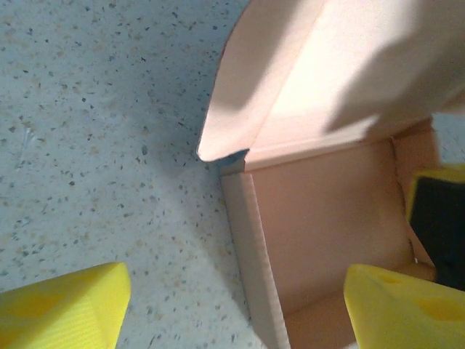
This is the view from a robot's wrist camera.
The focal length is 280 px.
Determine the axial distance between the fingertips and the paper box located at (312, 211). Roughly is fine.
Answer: approximately 10cm
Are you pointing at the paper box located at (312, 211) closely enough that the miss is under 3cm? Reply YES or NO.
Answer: NO
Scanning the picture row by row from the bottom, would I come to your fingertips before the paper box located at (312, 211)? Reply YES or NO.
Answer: YES
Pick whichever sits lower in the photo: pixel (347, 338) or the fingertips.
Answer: pixel (347, 338)
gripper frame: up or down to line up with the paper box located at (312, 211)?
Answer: down
